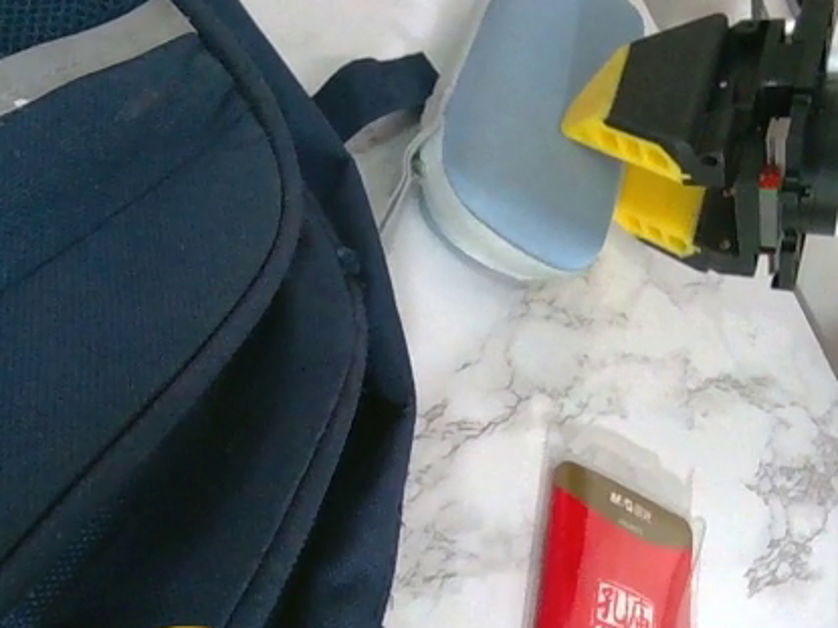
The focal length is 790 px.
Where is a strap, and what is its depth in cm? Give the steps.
Position in the image: (370, 89)
Endpoints: (364, 58), (387, 116)
Apparent size = sqrt((387 - 364)^2 + (116 - 58)^2) = 62 px
Physical size ≈ 2.3 cm
Distance = focal length * physical size / apparent size = 790 * 2.3 / 62 = 29.3 cm
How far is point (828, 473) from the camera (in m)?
0.45
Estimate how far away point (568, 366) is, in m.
0.34
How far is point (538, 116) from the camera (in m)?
0.33
